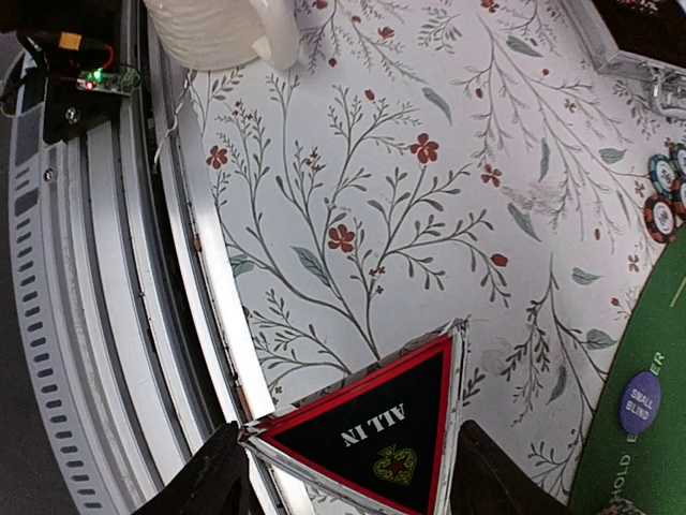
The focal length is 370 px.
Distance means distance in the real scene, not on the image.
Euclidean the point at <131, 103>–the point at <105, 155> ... 4.3 cm
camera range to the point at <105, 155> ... 20.9 cm
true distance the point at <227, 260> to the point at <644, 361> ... 29.8 cm
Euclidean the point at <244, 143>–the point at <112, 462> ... 22.5 cm
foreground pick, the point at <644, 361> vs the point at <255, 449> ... the point at <255, 449>
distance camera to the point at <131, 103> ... 21.8 cm
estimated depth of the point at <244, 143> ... 21.3 cm
